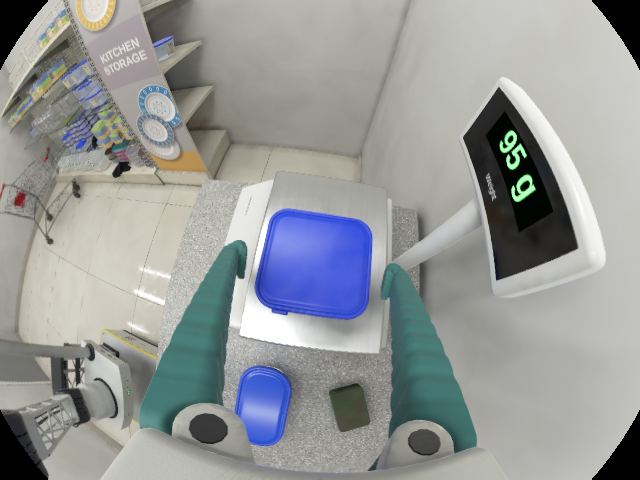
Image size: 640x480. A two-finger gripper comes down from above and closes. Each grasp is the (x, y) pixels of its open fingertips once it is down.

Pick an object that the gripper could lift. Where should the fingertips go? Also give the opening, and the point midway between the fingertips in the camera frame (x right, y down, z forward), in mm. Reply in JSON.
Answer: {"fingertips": [[328, 411], [368, 400]], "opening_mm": 86, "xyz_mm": [58, 339, 352]}

